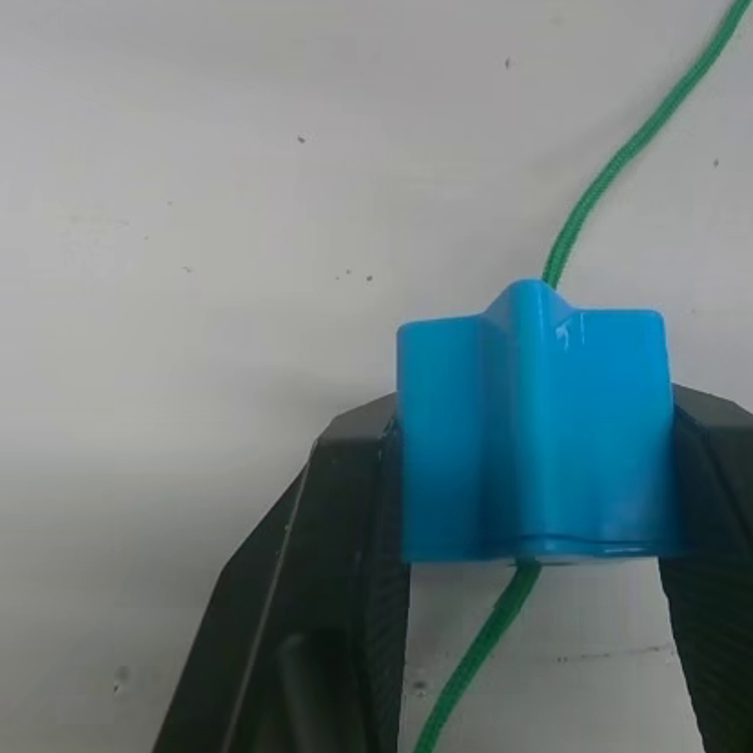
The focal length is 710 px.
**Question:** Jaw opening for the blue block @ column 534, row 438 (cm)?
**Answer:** 3.2 cm

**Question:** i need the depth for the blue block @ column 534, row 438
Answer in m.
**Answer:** 0.076 m

